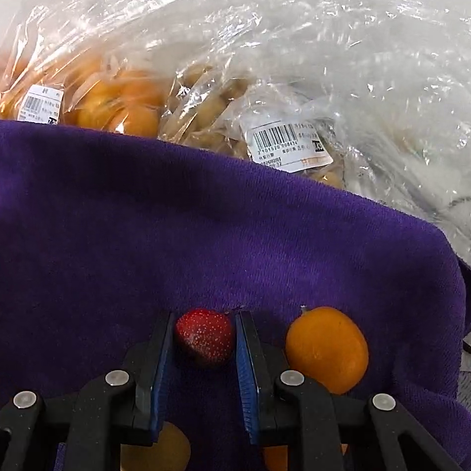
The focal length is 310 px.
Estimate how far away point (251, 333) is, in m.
0.099
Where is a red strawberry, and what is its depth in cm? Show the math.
Pixel: (205, 331)
Endpoints: (187, 312), (230, 356)
Size in the image = √((230 − 187)² + (356 − 312)²) = 62 px
Physical size ≈ 2.3 cm
Depth = focal length × physical size ÷ size in the image = 310 × 2.3 ÷ 62 = 11.5 cm
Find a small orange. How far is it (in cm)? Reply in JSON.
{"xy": [326, 347], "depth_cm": 9.9}
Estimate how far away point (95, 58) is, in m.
0.197
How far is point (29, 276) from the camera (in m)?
0.138
